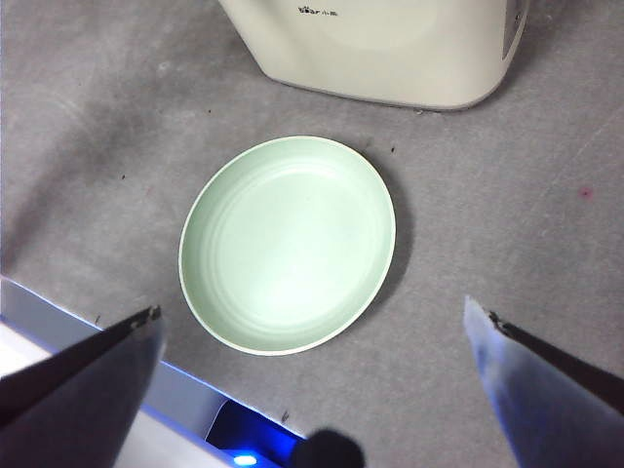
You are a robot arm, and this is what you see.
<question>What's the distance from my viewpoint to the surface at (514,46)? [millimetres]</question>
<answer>358 mm.</answer>
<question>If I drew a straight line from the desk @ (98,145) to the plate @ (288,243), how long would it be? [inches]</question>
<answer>11.1 in.</answer>
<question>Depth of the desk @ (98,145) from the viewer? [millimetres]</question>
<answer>514 mm.</answer>
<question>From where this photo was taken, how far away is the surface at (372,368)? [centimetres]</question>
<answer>34.1 cm.</answer>
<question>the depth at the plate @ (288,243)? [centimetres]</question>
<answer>39.2 cm.</answer>
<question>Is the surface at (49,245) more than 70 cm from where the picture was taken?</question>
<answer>No.</answer>
